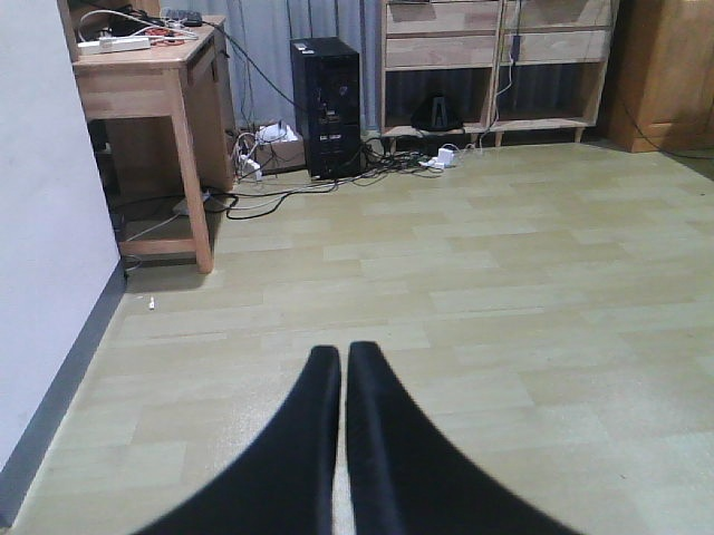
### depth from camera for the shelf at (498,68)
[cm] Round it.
Roughly 261 centimetres from the viewpoint.

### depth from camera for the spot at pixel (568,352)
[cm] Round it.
Roughly 140 centimetres from the viewpoint.

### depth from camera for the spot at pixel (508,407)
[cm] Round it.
Roughly 125 centimetres from the viewpoint.

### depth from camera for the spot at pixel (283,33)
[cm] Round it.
Roughly 302 centimetres from the viewpoint.

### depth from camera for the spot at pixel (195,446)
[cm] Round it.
Roughly 126 centimetres from the viewpoint.

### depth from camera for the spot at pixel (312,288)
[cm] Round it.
Roughly 184 centimetres from the viewpoint.

